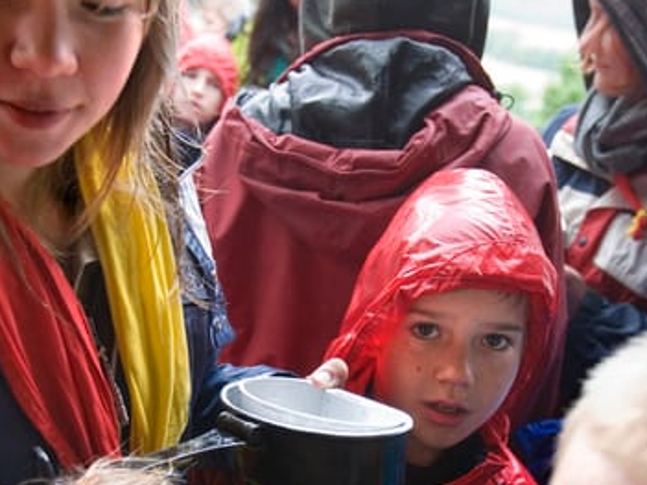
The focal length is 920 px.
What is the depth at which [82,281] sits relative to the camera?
3.79ft

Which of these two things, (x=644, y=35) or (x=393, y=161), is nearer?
(x=393, y=161)

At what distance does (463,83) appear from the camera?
1759mm

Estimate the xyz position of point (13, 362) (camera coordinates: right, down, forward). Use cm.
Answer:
(-31, 12, 96)

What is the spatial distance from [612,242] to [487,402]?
0.71 m

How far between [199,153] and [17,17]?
1.48 ft

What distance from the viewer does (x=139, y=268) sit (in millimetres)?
1151

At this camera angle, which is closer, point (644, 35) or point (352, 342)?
point (352, 342)

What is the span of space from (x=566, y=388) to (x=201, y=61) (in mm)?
1860

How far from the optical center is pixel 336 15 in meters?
1.94

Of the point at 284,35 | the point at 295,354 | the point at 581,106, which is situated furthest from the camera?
the point at 284,35

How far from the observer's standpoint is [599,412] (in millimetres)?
738

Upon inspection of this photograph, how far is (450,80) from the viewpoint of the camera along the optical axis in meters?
1.75

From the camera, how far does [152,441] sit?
111cm

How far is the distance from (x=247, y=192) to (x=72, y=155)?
616 millimetres

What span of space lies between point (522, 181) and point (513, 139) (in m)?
0.09

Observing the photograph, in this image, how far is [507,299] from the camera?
4.80 ft

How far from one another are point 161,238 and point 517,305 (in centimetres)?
60

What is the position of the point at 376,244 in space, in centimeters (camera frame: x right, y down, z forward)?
(9, 0, 162)

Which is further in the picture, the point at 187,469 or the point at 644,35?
the point at 644,35

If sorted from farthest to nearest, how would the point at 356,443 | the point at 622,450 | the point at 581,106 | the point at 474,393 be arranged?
the point at 581,106 > the point at 474,393 > the point at 356,443 > the point at 622,450

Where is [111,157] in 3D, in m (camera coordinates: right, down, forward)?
(-0.26, -0.10, 1.16)

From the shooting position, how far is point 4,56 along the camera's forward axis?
923 millimetres
